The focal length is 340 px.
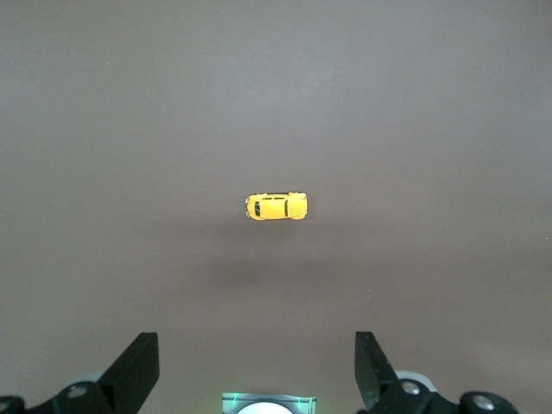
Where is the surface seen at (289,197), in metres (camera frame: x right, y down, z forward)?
(0.019, -0.024, 0.580)

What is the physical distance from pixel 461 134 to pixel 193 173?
47.6cm

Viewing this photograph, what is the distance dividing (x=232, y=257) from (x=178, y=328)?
0.612 ft

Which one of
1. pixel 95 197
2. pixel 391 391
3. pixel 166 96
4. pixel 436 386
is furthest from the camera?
pixel 436 386

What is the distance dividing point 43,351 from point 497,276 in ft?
2.986

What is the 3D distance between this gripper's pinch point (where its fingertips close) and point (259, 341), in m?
0.540

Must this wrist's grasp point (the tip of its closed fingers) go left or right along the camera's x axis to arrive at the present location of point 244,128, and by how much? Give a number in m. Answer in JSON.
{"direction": "left", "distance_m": 0.049}

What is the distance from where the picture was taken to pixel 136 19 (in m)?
0.546

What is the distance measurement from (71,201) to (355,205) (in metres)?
0.521

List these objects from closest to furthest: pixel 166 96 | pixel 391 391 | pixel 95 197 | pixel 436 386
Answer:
1. pixel 391 391
2. pixel 166 96
3. pixel 95 197
4. pixel 436 386

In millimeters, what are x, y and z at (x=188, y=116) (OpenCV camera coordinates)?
(-156, -163, 577)

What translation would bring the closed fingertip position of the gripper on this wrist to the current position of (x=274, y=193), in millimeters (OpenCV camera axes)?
(3, -93, 439)

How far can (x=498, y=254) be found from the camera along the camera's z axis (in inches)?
24.53

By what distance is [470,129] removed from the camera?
57.7 centimetres

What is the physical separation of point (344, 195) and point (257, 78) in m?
0.252

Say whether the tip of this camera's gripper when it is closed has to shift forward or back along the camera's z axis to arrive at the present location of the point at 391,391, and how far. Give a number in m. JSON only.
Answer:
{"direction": "back", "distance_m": 0.059}

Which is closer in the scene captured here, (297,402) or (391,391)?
(391,391)

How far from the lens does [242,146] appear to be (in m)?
0.587

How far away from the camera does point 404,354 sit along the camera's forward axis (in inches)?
26.28

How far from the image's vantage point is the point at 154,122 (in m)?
0.580

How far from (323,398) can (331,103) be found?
588mm

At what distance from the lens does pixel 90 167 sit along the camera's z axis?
59.7cm

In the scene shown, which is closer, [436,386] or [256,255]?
[256,255]

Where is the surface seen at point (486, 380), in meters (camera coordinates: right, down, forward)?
(0.425, 0.348, 0.678)

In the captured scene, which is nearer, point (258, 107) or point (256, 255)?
point (258, 107)

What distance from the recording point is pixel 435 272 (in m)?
0.632

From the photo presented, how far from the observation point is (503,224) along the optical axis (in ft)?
2.004
